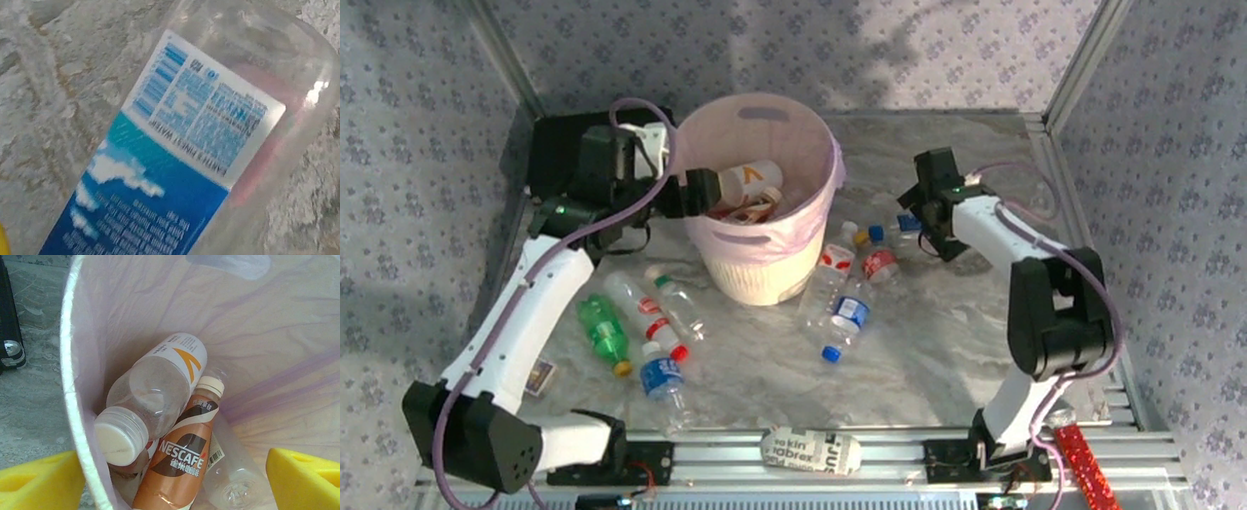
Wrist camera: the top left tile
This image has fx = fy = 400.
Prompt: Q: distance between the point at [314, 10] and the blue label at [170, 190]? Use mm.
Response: 85

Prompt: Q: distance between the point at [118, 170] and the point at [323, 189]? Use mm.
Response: 79

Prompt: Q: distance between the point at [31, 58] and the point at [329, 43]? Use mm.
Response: 137

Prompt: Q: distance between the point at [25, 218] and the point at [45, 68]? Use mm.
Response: 76

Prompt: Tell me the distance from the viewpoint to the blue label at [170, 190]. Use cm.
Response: 11.7

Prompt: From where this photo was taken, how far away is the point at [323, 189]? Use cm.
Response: 15.1

